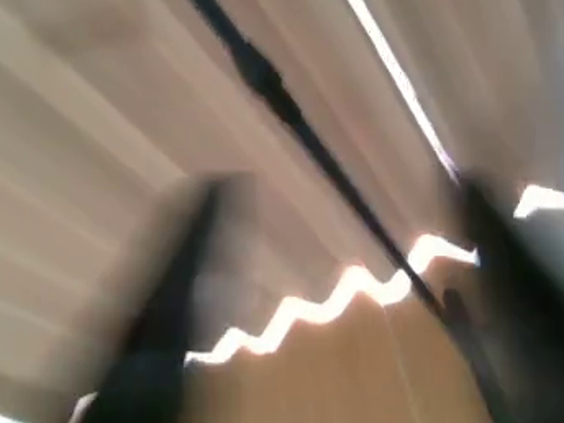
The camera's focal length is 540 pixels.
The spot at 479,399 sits one thousand two millimetres from the camera.
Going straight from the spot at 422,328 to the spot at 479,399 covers one hundred ninety-one millimetres.
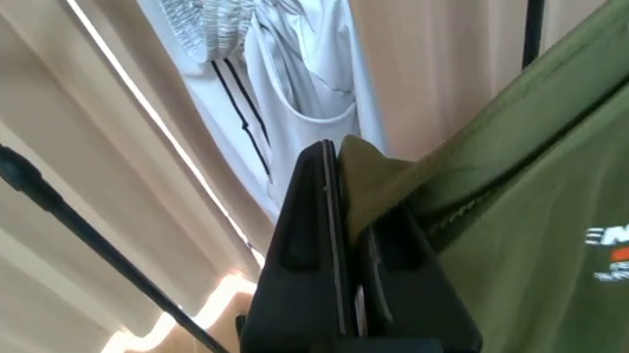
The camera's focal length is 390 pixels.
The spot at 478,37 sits nine hundred fifteen millimetres from the camera.
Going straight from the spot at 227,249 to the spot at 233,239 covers fifty-four millimetres.
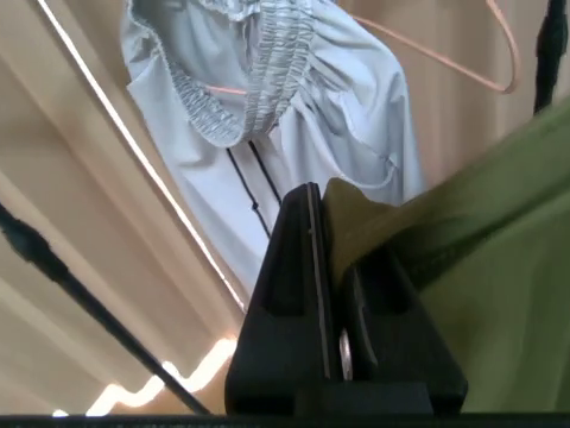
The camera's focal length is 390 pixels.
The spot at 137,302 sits nine hundred sixty-three millimetres from the camera.
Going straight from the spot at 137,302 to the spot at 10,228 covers five hundred forty-four millimetres.
